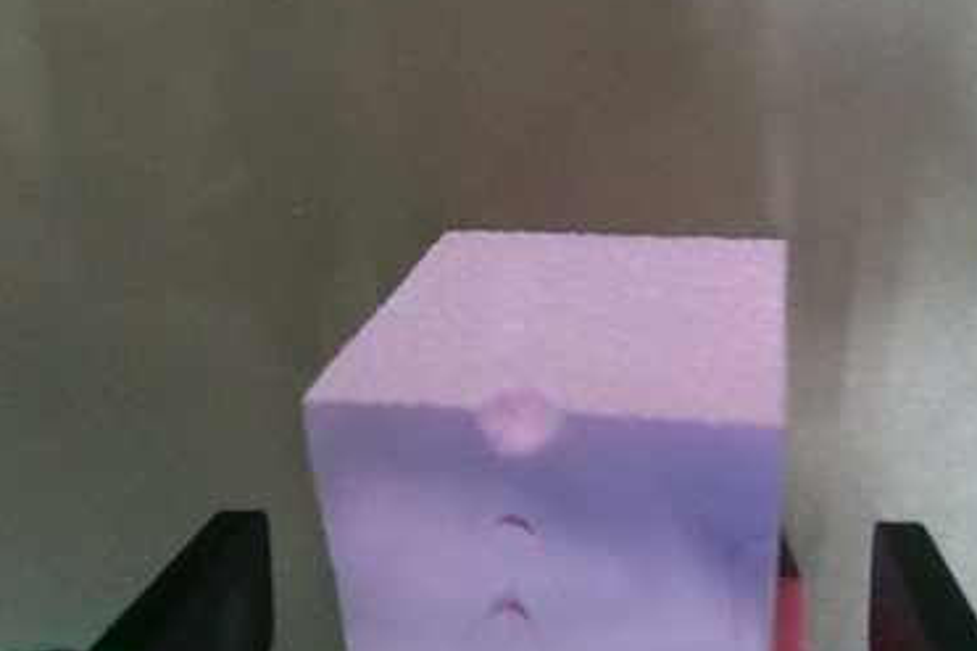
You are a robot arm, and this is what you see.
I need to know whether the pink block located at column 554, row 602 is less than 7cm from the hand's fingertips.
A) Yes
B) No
A
